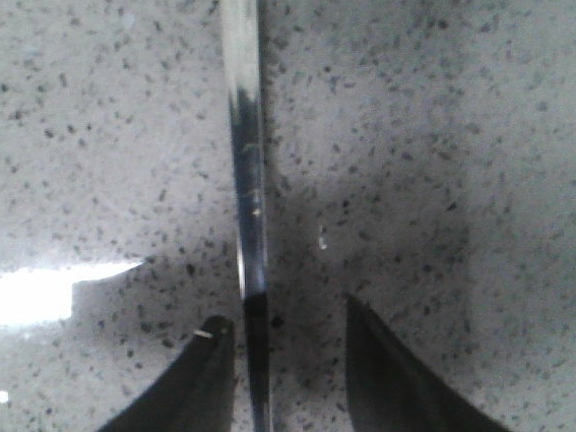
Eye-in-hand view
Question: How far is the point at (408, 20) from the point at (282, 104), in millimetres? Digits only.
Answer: 38

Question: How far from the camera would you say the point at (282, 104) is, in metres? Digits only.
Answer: 0.126

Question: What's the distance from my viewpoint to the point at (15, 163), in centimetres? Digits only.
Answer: 12.3

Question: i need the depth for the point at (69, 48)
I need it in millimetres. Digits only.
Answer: 121

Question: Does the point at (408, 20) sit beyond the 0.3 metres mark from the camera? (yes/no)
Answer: no

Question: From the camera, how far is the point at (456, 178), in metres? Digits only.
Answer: 0.133

